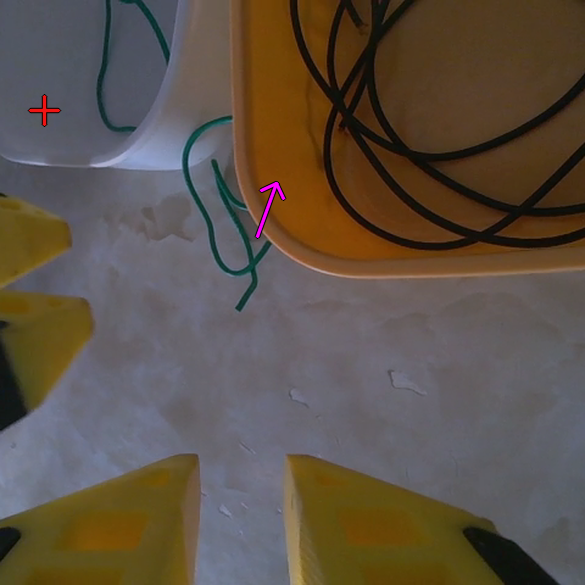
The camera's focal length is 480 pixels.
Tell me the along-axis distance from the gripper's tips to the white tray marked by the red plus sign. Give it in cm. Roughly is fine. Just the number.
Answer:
27
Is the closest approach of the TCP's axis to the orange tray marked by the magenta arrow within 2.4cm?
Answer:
no
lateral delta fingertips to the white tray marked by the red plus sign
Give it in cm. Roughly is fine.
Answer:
left: 13
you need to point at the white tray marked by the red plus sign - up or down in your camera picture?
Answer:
up
